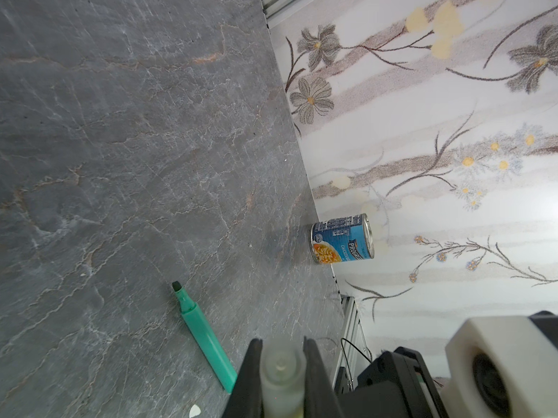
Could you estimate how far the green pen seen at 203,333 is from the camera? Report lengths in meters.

approx. 0.210 meters

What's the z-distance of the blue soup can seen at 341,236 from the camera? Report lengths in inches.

approx. 17.9 inches

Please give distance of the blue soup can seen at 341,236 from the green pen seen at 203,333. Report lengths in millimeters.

approx. 310 millimeters

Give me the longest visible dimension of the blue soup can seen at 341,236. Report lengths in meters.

approx. 0.115 meters

